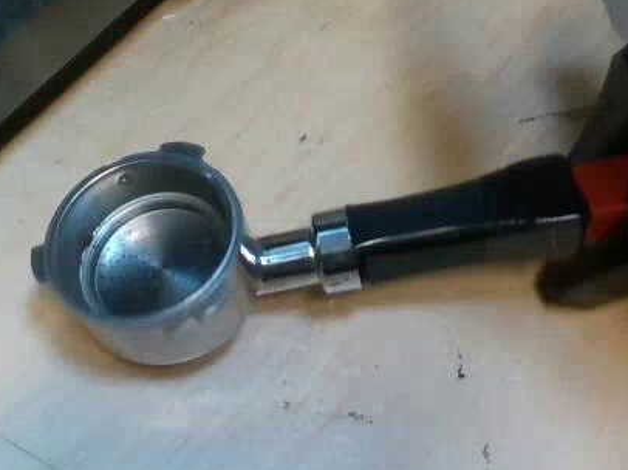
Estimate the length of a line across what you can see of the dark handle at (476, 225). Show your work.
Physical span ≈ 6.8 cm
Edges: (357, 256), (584, 199)
Span in the image = sqrt((584 - 357)^2 + (256 - 199)^2) = 234 px
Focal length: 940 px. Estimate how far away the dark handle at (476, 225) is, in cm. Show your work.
Distance from the camera = focal length * physical span / span in the image = 940 * 6.8 / 234 = 27.3 cm
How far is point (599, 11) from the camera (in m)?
0.403
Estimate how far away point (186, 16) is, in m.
0.376
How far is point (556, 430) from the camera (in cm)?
29.9
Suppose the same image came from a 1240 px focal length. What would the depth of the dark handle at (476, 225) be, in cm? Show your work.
Distance from the camera = focal length * physical span / span in the image = 1240 * 6.8 / 234 = 36.0 cm
